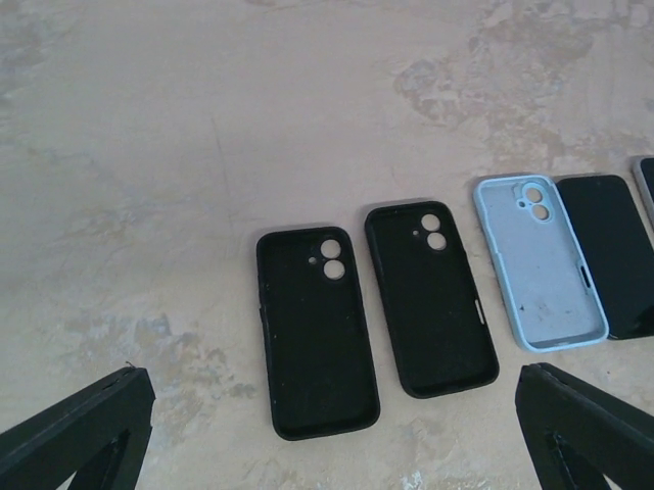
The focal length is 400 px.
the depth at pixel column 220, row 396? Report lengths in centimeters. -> 27.9
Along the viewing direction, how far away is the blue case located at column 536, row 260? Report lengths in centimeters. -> 33.7
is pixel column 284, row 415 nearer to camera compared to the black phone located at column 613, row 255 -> yes
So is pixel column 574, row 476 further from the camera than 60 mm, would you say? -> yes
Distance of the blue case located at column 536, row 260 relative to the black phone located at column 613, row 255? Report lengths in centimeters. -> 7.0
